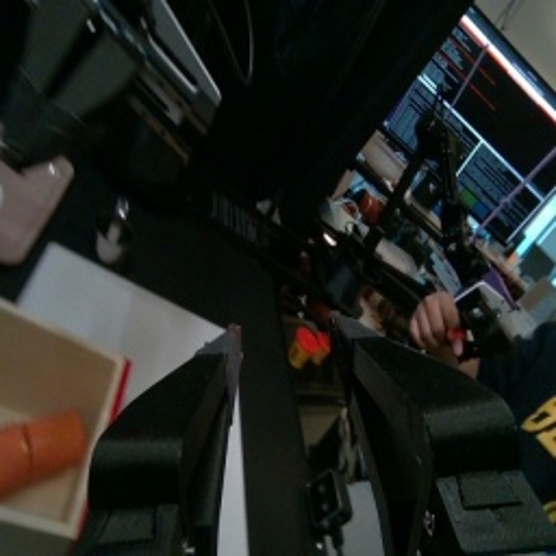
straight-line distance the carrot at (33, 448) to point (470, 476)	27.9 centimeters.
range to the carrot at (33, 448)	23.9 centimeters.
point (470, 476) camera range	7.1 centimeters.
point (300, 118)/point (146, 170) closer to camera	Point (146, 170).
